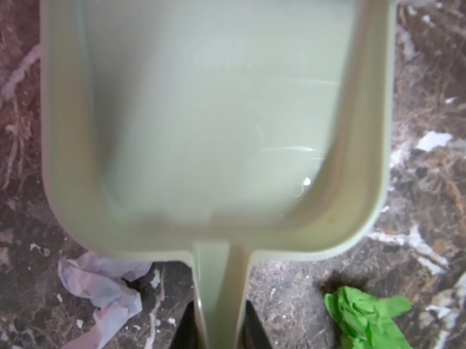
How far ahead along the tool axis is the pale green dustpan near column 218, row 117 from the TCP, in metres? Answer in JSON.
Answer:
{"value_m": 0.04}
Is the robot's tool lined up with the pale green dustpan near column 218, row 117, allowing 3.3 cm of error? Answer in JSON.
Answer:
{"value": false}
